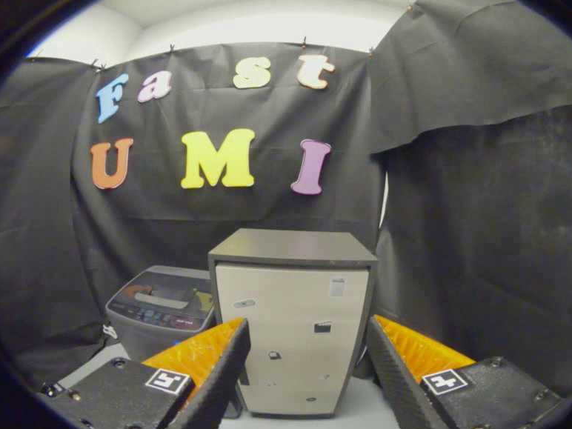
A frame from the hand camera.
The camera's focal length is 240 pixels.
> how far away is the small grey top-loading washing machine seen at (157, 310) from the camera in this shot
649 mm.
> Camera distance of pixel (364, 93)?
1043 mm.
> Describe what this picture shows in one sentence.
A gripper with orange fingers faces a pale-fronted cabinet and a grey top-loading washing machine, with colourful letters on black curtains behind them.
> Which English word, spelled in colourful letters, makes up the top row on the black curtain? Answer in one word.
Fast
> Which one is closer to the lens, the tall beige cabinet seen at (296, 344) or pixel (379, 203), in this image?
The tall beige cabinet seen at (296, 344).
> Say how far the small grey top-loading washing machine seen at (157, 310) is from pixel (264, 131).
948 mm.
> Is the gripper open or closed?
It is open.
